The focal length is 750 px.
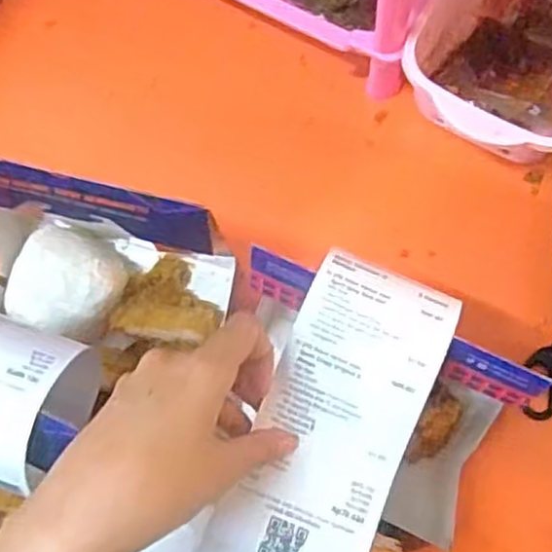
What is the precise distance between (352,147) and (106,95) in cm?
21.4

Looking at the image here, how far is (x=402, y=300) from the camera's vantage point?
0.393 m

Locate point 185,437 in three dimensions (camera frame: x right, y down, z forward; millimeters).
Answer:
(-37, 68, 325)

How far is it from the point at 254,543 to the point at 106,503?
4.03 inches

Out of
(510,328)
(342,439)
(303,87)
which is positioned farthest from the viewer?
(303,87)

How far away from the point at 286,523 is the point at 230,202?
307 mm

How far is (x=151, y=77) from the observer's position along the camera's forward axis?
2.080 ft

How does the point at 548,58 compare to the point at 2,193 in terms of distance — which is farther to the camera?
the point at 548,58

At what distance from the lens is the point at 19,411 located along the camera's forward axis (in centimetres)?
39.8

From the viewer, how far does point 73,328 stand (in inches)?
20.86

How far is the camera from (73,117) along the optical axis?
648 mm

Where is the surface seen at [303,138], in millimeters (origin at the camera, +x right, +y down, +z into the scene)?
(24, -112, 603)

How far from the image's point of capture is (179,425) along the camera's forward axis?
1.054 feet

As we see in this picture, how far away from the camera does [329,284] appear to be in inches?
15.59

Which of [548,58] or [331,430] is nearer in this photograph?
[331,430]

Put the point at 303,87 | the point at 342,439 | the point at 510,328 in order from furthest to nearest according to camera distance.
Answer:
the point at 303,87
the point at 510,328
the point at 342,439

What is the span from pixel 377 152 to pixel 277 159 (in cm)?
8.2

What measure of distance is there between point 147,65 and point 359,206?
0.711ft

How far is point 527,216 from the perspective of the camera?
1.843ft

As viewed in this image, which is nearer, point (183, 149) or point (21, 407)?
point (21, 407)

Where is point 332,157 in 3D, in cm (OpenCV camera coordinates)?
(4.7, -9.6, 59.6)

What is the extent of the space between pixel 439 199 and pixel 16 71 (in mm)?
369

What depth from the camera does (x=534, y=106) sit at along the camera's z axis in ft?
1.796
